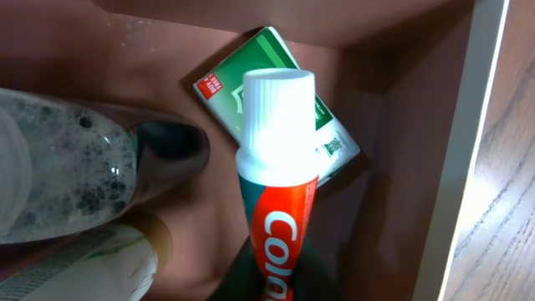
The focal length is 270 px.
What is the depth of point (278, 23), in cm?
14.6
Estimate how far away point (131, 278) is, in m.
0.131
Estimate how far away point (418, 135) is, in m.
0.119
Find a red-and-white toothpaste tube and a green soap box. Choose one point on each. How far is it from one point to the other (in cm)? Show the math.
Red-and-white toothpaste tube: pixel (276, 155), depth: about 5.7 cm
Green soap box: pixel (264, 53), depth: about 14.4 cm
Offset in the image plane: about 5.3 cm
Depth offset = 14.4 - 5.7 = 8.7 cm
Total distance = sqrt(offset in the image plane^2 + depth offset^2) = sqrt(5.3^2 + 8.7^2) = 10.2 cm
